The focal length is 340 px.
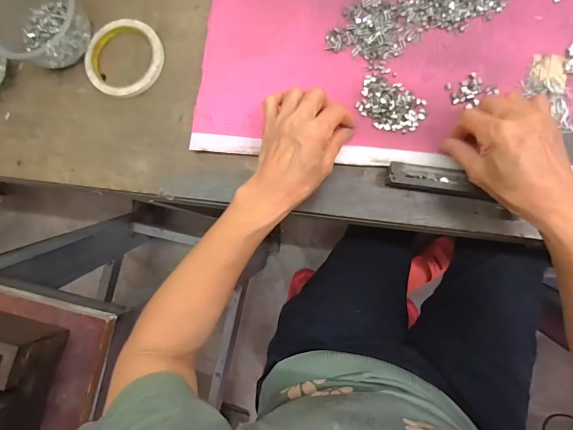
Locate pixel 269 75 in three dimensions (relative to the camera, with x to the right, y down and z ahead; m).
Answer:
(-0.020, -0.164, 0.396)

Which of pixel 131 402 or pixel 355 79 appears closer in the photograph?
pixel 131 402

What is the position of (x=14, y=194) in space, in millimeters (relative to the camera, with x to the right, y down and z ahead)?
(-961, -71, 1189)

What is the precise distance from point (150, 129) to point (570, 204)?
427 mm

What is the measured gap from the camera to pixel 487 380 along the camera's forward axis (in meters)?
0.47

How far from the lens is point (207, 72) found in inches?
15.74

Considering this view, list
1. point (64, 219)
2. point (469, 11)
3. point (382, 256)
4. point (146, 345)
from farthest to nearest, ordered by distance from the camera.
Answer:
point (64, 219) → point (382, 256) → point (469, 11) → point (146, 345)

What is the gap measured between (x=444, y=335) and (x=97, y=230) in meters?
0.81

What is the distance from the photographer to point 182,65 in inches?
16.35

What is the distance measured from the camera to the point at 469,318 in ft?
1.62

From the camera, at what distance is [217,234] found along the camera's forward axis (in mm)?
325

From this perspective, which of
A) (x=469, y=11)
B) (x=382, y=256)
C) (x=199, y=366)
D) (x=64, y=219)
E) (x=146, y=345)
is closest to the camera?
(x=146, y=345)

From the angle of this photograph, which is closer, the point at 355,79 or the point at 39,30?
the point at 355,79

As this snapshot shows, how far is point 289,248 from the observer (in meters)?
1.07

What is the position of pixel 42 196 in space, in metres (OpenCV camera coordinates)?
(-0.863, -0.065, 1.188)

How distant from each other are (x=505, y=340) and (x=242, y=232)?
414 mm

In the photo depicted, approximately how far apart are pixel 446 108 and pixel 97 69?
42.1cm

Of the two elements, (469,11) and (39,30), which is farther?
(39,30)

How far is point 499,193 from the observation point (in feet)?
0.96

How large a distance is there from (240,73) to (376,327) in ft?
1.38

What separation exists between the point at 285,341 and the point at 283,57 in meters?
0.42

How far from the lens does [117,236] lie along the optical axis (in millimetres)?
923

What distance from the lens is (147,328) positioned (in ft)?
1.09
